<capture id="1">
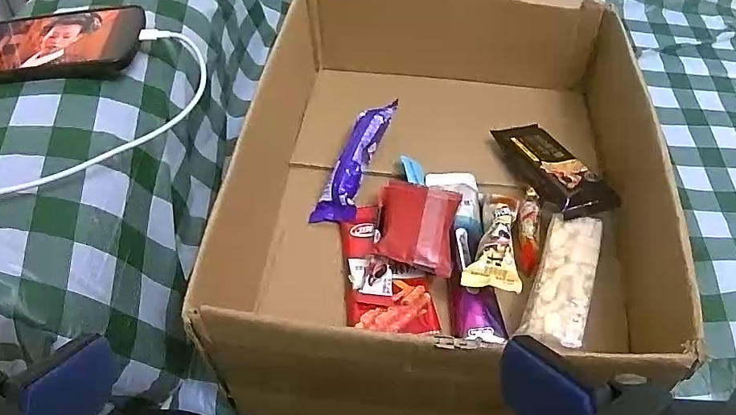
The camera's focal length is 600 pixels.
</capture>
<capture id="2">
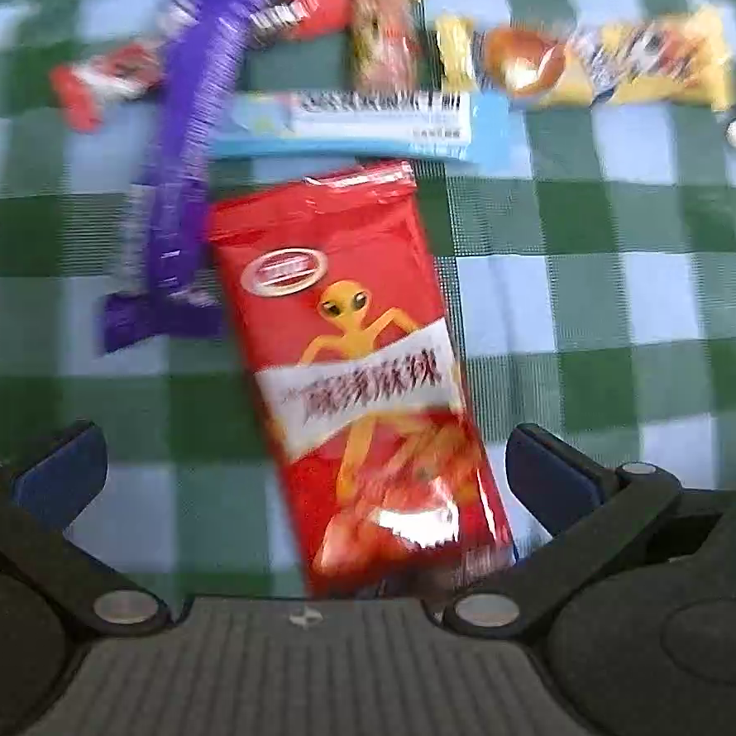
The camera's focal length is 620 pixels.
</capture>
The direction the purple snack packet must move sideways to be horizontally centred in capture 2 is right.
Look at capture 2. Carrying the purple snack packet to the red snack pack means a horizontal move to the right in the frame.
